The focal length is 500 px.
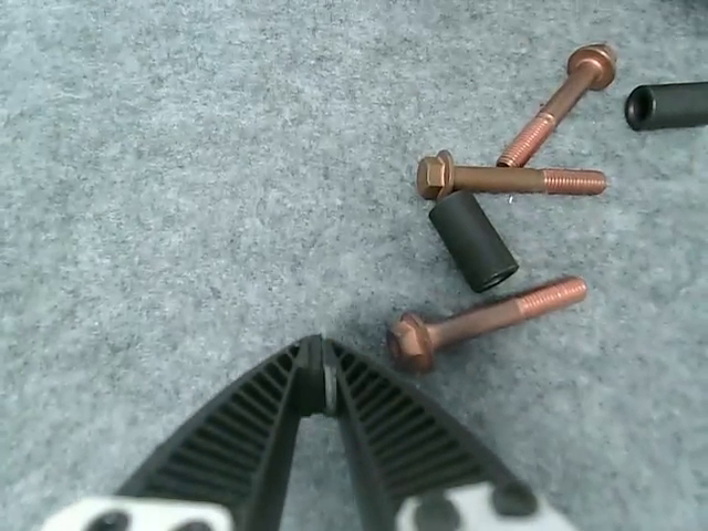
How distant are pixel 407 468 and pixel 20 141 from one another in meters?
0.198

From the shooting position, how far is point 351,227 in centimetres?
19.1

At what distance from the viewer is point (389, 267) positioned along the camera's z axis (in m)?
0.185

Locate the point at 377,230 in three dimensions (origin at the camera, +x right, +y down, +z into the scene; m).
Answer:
(0.010, -0.013, 0.191)

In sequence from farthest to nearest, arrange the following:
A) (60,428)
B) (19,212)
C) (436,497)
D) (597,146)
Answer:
1. (597,146)
2. (19,212)
3. (60,428)
4. (436,497)

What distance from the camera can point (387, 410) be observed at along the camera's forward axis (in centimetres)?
10.2

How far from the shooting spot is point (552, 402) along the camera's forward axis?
16.8cm

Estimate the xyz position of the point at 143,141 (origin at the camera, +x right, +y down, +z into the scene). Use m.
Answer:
(-0.084, -0.050, 0.202)

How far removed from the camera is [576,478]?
15.9 centimetres

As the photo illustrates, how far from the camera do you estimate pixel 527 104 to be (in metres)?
0.221

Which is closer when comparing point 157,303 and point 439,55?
point 157,303

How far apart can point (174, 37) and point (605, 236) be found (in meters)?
0.204

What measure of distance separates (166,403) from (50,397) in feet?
0.120

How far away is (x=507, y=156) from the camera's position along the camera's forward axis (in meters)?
0.201

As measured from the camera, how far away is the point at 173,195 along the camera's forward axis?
0.192 meters

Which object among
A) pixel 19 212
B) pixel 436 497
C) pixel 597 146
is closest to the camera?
pixel 436 497

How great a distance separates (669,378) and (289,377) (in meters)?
0.139

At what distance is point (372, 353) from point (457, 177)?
73mm

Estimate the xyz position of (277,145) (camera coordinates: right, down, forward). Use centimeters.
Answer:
(-3.1, -4.9, 20.5)

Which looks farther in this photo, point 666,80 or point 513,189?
point 666,80

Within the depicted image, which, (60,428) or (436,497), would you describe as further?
(60,428)

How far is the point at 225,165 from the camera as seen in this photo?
0.654 feet

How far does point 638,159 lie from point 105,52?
235 mm
